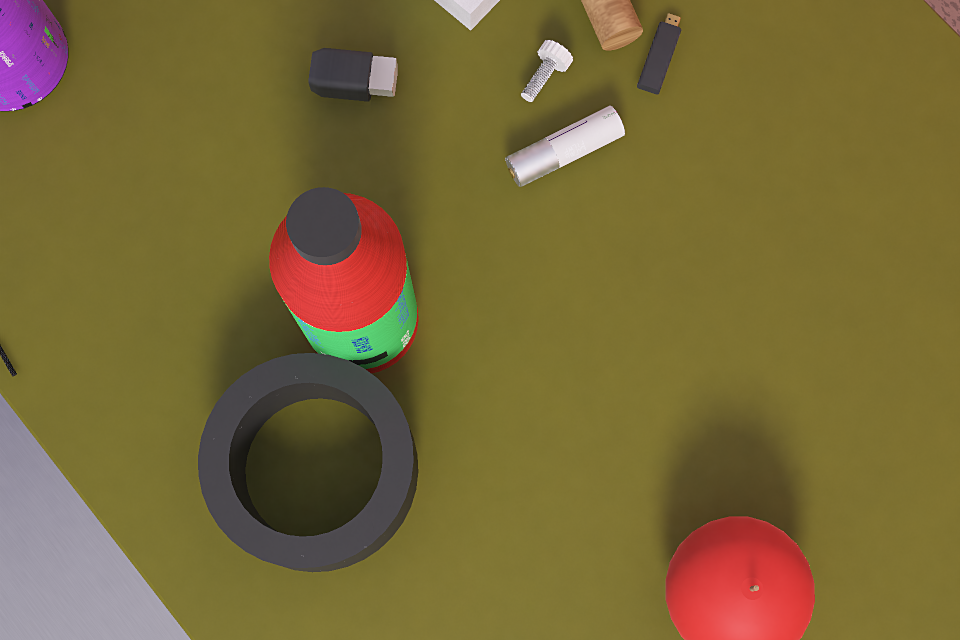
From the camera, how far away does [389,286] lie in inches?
23.98

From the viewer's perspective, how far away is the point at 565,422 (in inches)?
28.59

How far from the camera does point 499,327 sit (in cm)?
73.8

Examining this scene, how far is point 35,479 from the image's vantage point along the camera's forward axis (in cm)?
147.9

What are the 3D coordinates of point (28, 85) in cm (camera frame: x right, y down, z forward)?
(-24.5, -12.7, 74.2)

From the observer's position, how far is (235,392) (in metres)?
0.682

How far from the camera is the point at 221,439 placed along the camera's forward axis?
26.65 inches

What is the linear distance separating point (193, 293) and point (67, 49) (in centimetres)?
15.9

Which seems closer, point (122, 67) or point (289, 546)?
point (289, 546)

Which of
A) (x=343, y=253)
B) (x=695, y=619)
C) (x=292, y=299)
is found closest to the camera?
(x=343, y=253)

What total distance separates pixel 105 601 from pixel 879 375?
0.980 m

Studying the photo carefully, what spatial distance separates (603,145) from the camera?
751 millimetres

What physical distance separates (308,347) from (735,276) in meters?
0.234

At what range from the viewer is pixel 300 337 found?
0.737 meters

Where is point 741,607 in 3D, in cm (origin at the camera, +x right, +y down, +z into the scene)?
(12.2, 13.4, 64.0)

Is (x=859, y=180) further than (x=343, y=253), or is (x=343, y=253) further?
(x=859, y=180)

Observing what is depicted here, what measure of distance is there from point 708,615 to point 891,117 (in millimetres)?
304
